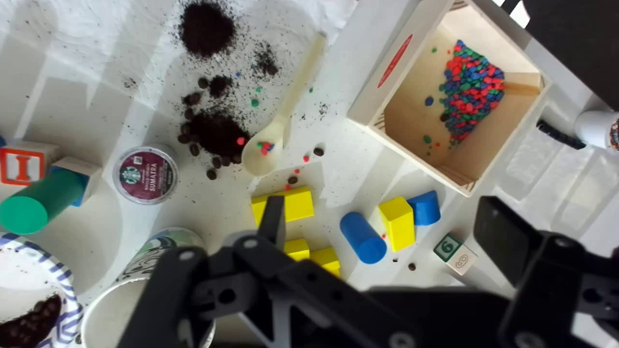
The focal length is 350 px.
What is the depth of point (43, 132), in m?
0.303
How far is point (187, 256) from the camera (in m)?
0.107
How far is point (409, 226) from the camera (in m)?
0.389
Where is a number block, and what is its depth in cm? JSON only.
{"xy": [455, 254], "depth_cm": 39.8}
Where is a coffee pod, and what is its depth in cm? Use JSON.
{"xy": [145, 175], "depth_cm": 28.5}
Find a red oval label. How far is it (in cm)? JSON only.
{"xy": [395, 60], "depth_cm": 31.8}
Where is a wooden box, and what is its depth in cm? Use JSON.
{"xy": [375, 102], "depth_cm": 30.9}
